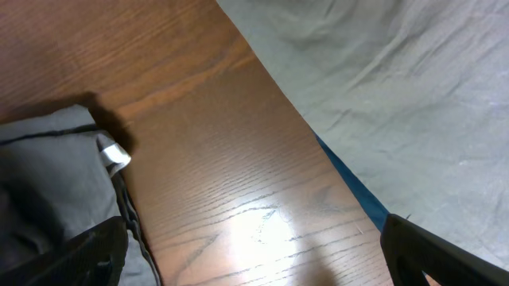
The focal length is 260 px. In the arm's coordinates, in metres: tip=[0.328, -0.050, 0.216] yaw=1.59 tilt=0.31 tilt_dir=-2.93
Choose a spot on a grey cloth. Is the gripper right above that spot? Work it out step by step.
Grey cloth: at (52, 160)
Where the gripper would land: (264, 147)
Gap right in the image ≈ -0.280 m
Gap up in the image ≈ -0.019 m
Image right, in the arm's axes = (cos(yaw), sin(yaw)) = (cos(1.59), sin(1.59)) = (-0.019, 1.000)
Image up, in the arm's axes = (-sin(yaw), cos(yaw)) = (-1.000, -0.019)
Move = gap right · image right + gap up · image up = -0.280 · (-0.019, 1.000) + (-0.019) · (-1.000, -0.019) = (0.024, -0.280) m
New position = tip + move = (0.328, -0.050) + (0.024, -0.280) = (0.352, -0.330) m
Distance to move = √(0.024² + (-0.280)²) = 0.281 m
Lined up (within 0.02 m)? 0.281 ≥ 0.02, so no
